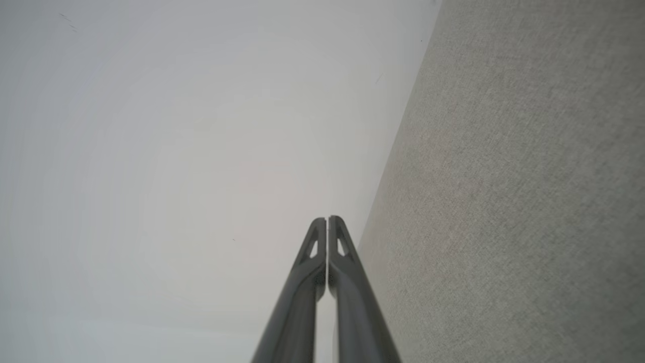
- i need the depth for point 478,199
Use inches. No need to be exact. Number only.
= 7
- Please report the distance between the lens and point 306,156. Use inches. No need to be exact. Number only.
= 24
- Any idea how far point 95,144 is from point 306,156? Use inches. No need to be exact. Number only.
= 18
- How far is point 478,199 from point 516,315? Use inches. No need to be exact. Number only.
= 3
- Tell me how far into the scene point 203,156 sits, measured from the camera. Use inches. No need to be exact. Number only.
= 23
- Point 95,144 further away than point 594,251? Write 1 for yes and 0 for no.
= 1
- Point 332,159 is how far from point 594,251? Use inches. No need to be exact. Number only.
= 21
